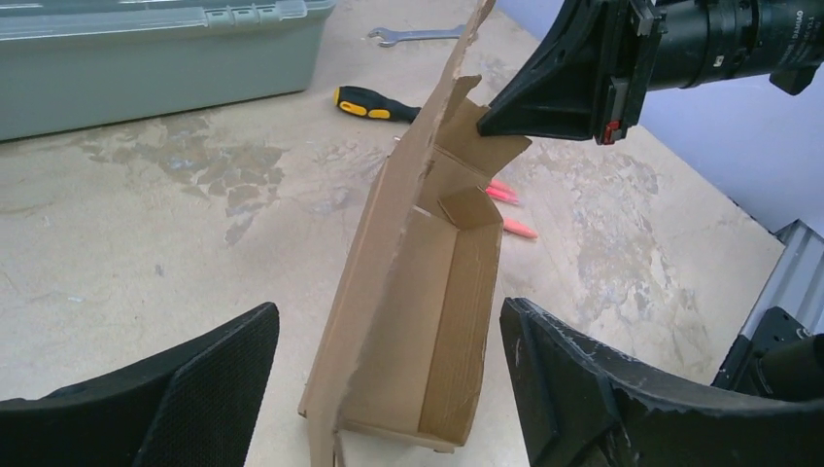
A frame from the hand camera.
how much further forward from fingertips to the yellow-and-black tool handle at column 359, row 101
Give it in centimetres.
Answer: About 32.2 cm
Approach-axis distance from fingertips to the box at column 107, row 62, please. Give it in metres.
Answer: About 0.229 m
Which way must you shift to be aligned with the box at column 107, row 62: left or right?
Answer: Left
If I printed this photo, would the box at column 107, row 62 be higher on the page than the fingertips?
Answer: Yes
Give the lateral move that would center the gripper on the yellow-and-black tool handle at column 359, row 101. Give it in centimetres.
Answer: 5.4 cm left
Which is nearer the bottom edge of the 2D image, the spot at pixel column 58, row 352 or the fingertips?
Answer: The spot at pixel column 58, row 352
